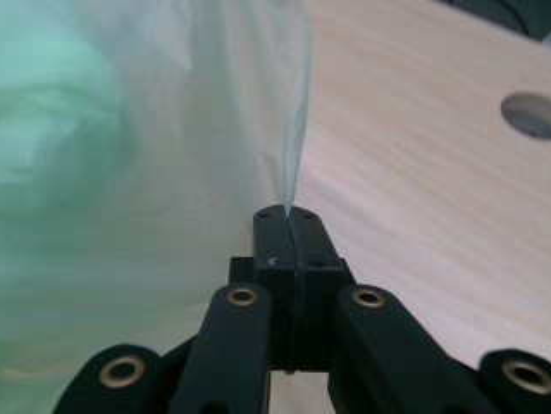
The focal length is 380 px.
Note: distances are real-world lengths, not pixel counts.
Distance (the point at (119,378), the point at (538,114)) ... 0.336 meters
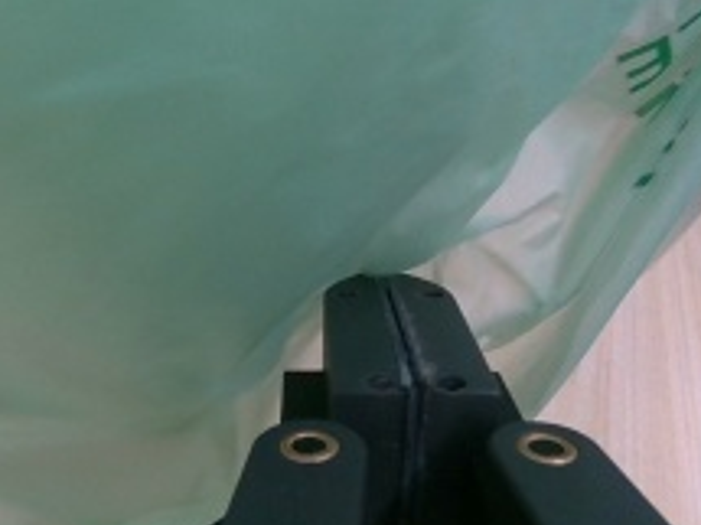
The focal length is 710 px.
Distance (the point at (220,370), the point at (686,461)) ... 0.143 meters
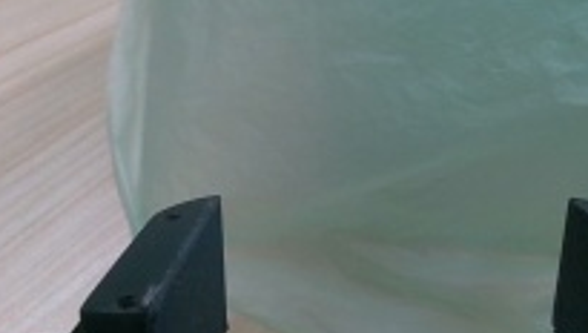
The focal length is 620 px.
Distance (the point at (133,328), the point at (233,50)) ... 0.112 meters
